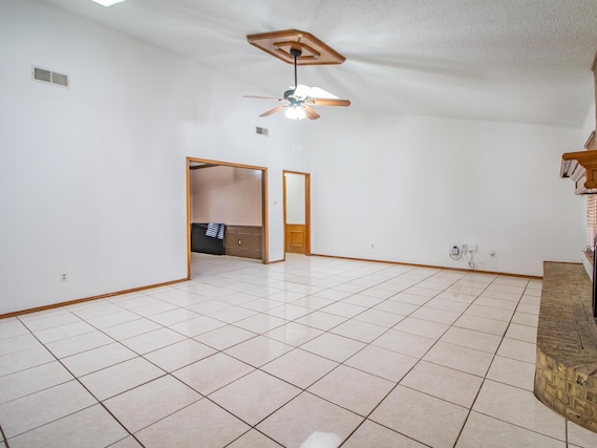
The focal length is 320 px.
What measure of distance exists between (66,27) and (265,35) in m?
2.50

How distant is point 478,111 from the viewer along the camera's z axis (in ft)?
17.4

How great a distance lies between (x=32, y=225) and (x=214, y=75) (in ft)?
11.9

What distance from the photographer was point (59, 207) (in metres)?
4.10

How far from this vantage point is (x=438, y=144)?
6402 mm

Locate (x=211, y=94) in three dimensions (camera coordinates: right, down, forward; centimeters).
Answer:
(-153, -228, 574)

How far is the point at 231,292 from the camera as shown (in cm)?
485

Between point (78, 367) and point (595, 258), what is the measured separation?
4322 mm

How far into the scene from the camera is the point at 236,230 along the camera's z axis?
8.16 meters

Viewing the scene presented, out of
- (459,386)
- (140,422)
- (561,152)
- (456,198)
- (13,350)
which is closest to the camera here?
(140,422)

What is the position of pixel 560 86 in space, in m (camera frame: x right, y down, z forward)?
(2.97, -1.55, 3.60)

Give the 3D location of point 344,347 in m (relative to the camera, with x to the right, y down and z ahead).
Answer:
(0.42, 1.11, 2.91)

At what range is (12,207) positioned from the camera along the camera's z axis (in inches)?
148

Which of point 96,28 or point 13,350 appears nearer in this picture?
point 13,350

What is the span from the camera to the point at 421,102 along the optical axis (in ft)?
17.9

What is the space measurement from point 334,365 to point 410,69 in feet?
11.5

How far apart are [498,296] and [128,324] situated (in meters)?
4.82

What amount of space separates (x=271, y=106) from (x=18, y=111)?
14.2 ft

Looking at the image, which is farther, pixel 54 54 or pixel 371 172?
pixel 371 172

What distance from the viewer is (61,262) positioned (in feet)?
13.6

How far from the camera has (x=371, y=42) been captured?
135 inches

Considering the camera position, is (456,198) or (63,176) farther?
(456,198)

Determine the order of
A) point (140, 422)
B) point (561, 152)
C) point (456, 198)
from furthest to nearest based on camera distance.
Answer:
point (456, 198) > point (561, 152) > point (140, 422)
